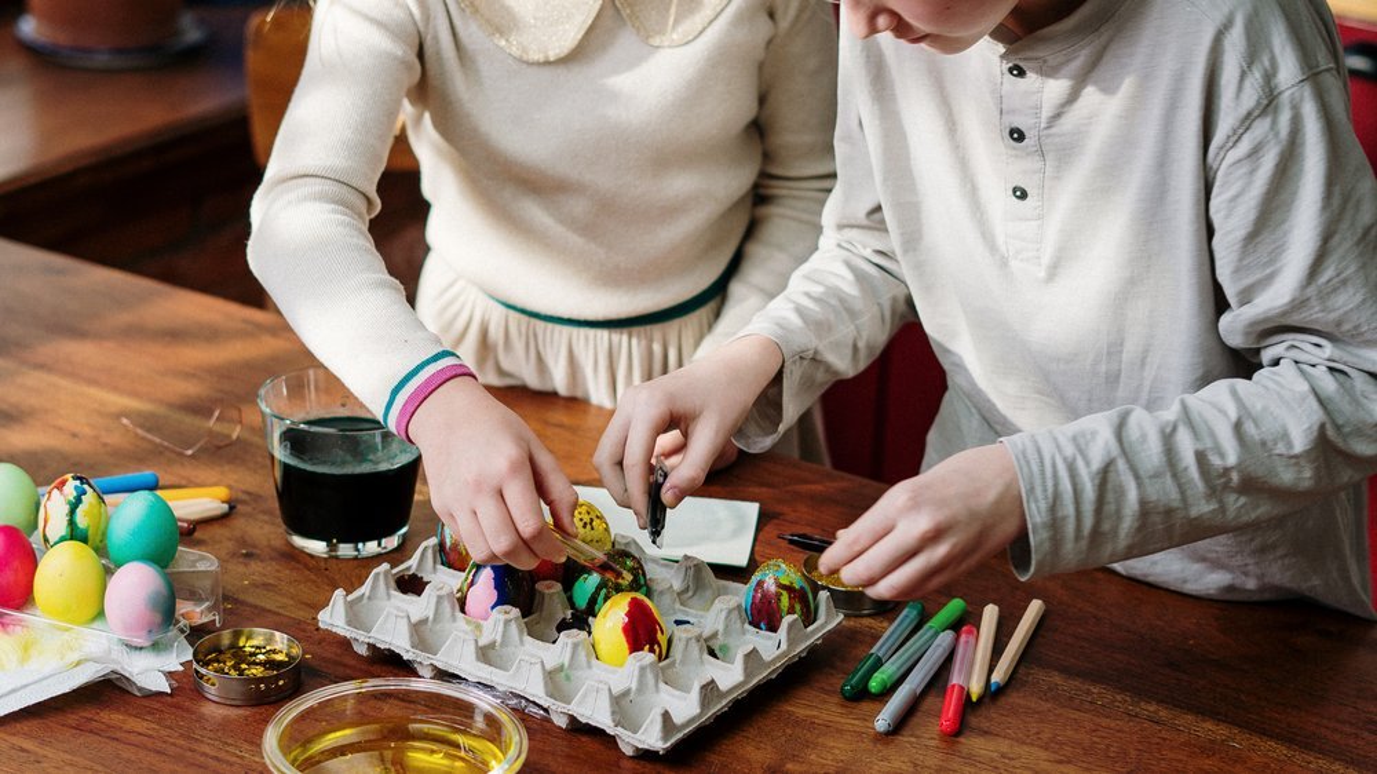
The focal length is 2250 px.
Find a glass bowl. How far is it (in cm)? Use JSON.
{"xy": [393, 730], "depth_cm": 118.4}
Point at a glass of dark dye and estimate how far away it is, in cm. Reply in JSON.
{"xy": [336, 467], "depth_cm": 135.1}
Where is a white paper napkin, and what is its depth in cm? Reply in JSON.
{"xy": [689, 528], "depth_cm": 141.4}
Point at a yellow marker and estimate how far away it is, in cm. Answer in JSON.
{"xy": [181, 495], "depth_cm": 138.7}
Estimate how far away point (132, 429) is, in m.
1.489
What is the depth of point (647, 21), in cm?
152.2
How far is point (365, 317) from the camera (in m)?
1.364
